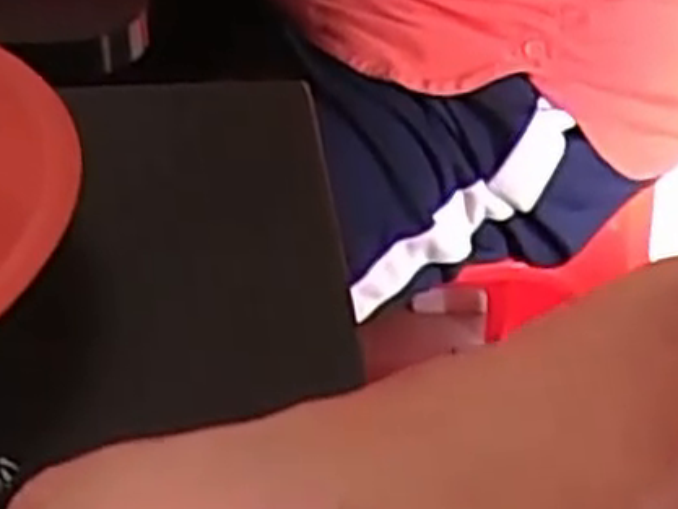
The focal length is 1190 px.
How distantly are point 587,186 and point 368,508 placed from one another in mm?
645

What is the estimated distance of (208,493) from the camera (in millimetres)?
135

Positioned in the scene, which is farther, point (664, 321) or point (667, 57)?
point (667, 57)

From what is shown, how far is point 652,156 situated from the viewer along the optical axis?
0.798 meters

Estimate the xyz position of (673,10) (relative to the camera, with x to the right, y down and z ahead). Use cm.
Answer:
(21.4, -15.6, 75.4)

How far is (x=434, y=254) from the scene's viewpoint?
73.8 cm

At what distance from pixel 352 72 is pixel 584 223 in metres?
0.181

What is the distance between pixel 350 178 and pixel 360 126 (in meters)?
0.037

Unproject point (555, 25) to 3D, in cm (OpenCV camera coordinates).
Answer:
(13.5, -14.3, 73.7)

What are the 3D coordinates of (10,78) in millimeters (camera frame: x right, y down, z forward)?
(-93, -50, 345)

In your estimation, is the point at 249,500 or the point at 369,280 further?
the point at 369,280

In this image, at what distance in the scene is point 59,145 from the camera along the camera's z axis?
314mm

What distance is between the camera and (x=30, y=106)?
1.100 feet

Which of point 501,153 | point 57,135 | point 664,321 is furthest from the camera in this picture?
point 501,153

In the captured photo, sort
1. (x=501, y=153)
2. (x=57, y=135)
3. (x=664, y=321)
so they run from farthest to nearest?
(x=501, y=153)
(x=57, y=135)
(x=664, y=321)

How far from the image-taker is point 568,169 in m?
0.737

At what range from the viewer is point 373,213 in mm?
714

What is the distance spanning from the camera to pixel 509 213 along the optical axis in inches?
29.07

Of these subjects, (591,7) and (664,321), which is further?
(591,7)

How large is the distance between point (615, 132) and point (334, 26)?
196 millimetres

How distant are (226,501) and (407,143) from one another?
605mm

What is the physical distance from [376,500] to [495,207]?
60.7 cm

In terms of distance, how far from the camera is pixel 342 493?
137 millimetres
